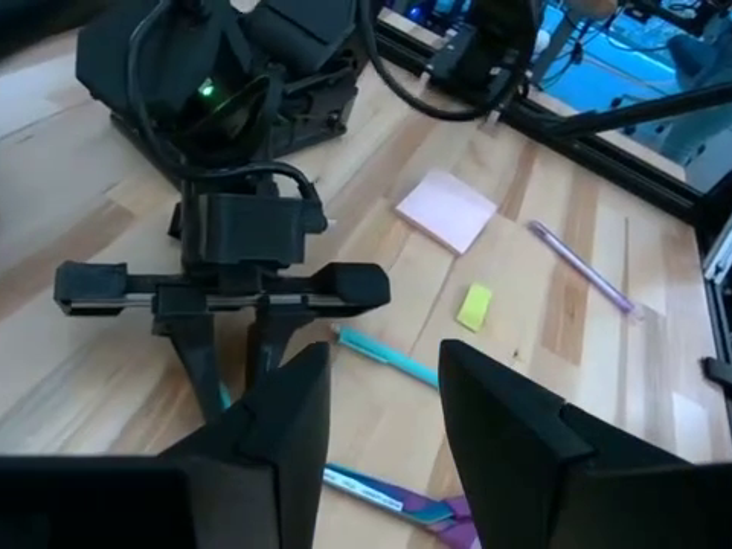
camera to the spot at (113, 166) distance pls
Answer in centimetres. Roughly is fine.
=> roughly 38 cm
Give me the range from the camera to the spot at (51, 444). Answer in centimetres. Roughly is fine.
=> roughly 24 cm
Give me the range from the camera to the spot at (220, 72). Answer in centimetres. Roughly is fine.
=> roughly 23 cm
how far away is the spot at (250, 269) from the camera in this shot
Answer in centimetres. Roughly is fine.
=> roughly 24 cm
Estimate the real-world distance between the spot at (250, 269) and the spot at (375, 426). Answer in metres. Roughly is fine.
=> roughly 0.14 m
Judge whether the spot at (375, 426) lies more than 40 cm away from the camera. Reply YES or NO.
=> NO
